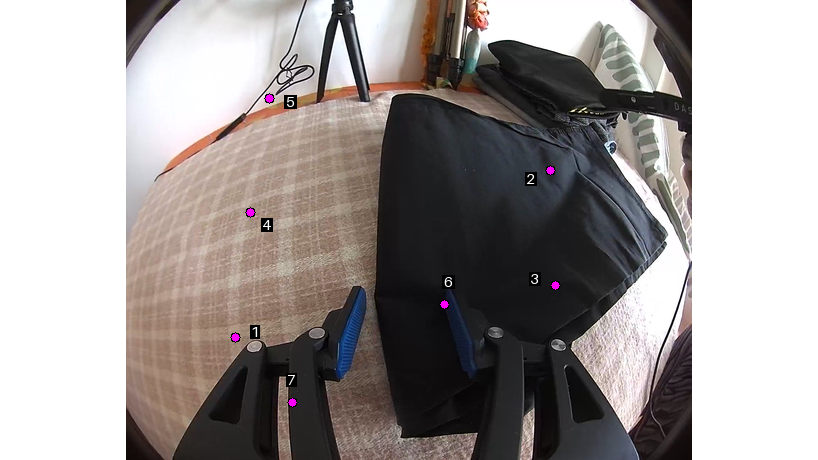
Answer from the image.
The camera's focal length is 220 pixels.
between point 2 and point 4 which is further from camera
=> point 2
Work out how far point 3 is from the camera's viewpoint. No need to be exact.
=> 12 cm
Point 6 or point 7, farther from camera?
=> point 6
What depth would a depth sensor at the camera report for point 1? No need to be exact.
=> 10 cm
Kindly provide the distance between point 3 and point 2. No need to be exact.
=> 13 cm
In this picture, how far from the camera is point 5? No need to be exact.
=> 31 cm
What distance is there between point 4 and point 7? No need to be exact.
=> 17 cm
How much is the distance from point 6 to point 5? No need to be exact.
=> 46 cm
